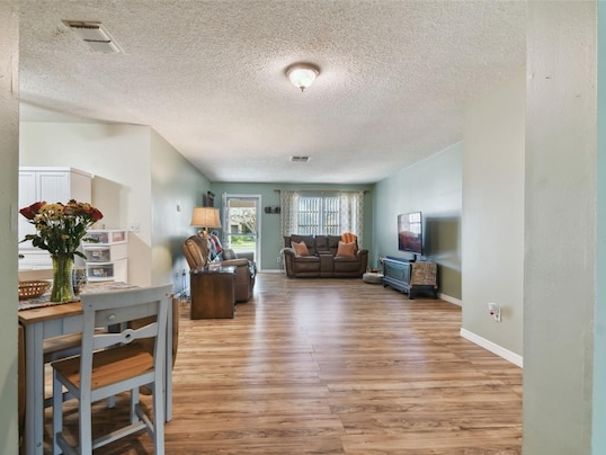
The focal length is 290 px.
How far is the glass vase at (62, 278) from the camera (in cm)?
145.8
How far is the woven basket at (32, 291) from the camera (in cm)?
150.2
